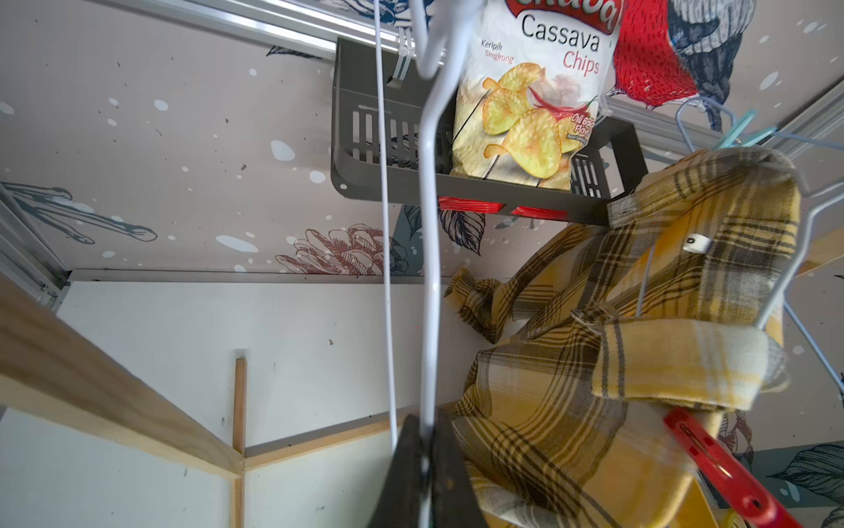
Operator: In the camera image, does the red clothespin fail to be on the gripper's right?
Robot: no
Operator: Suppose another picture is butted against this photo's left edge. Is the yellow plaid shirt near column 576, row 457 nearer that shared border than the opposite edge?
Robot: no
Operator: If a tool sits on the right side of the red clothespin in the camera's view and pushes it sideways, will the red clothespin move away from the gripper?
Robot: no
